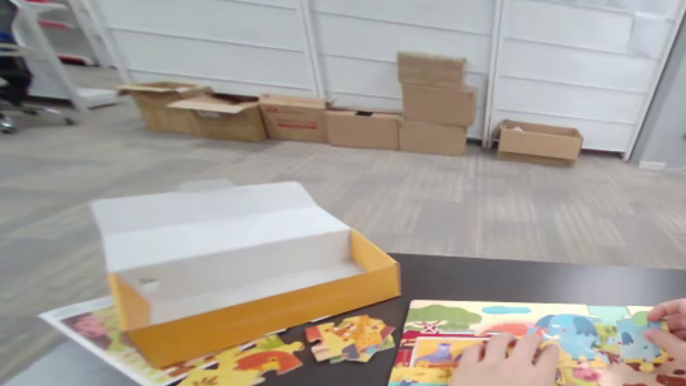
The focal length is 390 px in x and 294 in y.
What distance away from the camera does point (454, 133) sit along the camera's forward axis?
274.2cm

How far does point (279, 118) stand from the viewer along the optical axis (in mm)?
3165

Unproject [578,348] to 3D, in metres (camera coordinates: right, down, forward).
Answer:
(0.211, 0.198, 0.316)

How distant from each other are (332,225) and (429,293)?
0.949 metres

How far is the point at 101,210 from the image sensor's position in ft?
1.956

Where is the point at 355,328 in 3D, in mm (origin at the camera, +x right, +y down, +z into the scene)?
(3, 176, 406)

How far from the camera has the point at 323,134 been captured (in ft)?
10.139

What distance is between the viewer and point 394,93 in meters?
2.714

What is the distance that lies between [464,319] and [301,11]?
2877 mm

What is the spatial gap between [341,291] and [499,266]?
1114 mm

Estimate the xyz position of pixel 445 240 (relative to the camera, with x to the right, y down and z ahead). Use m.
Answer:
(0.382, 0.243, 1.644)

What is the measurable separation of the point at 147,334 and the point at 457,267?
115.0 cm

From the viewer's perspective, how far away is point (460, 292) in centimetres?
134.4

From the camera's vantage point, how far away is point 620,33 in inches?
91.45

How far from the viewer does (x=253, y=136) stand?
3.089 meters

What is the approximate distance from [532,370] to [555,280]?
1.148 meters

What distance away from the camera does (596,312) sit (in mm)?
371
